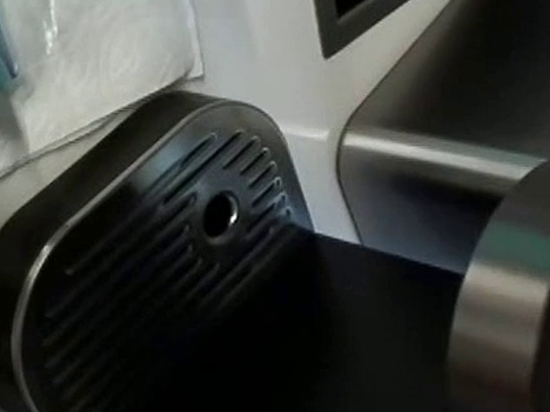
**Range to point (x=506, y=104) (cm)? Just the number.**
61.0

**which of point (x=163, y=135) and point (x=299, y=223) does the camera see from farther away**
point (x=299, y=223)

**Estimate the camera's range to point (x=171, y=266). I need it in cm. Just the number.**
49.8

**Point (x=121, y=371): more than 70 cm from the lens or not? Reply YES or NO.**
NO

**Say whether point (x=332, y=143) is located less than 40 cm from the camera that shot this. Reply YES or NO.**
NO

**What is the true 3D distance from point (x=506, y=104) to point (x=26, y=36) (cm)? Just the number.**
29.2

**Point (x=26, y=36) — depth (cm)? Just the number.**
43.9

